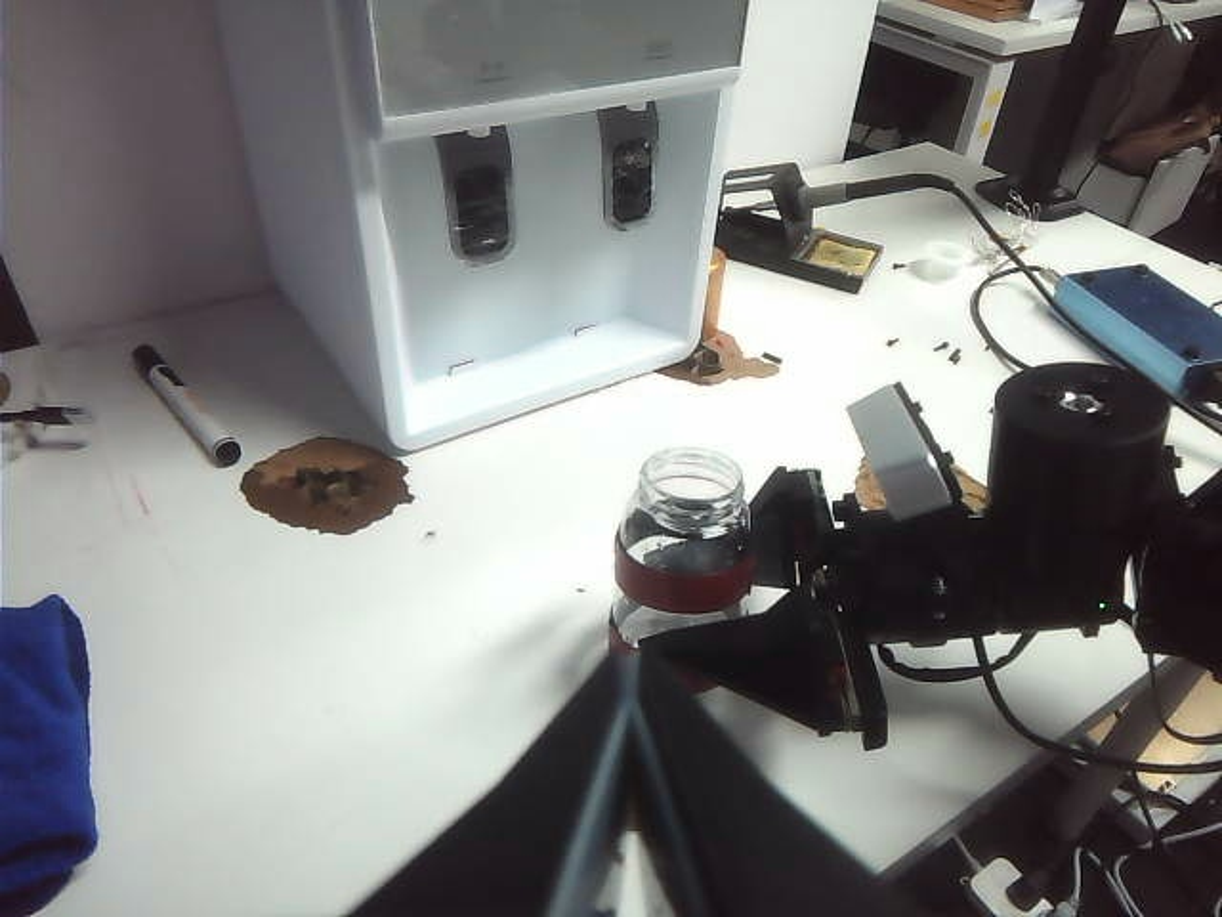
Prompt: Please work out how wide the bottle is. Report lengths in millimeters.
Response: 60mm or so.

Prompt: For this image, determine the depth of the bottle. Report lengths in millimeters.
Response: It's about 375mm away.

